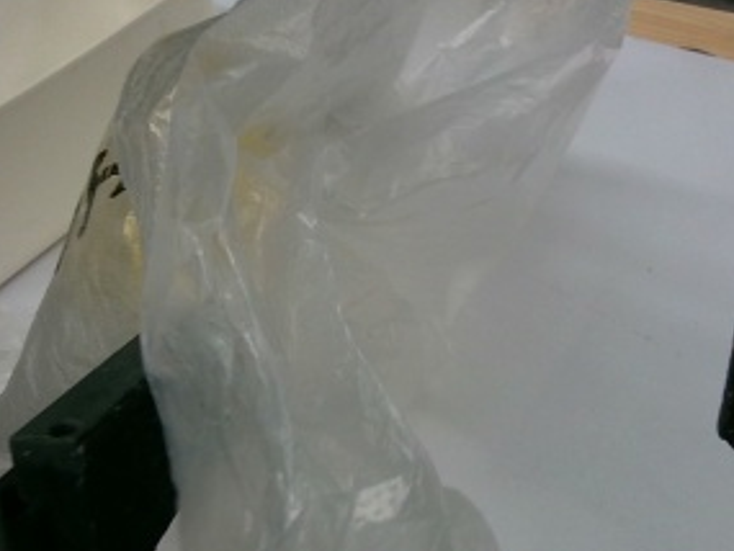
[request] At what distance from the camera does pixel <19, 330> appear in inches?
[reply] The camera is 12.8 inches from pixel <19, 330>.
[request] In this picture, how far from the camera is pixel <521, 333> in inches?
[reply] 10.2 inches from the camera.
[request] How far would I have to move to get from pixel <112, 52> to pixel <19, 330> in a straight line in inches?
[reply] Approximately 6.4 inches.
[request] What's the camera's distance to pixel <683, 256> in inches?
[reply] Its depth is about 10.5 inches.
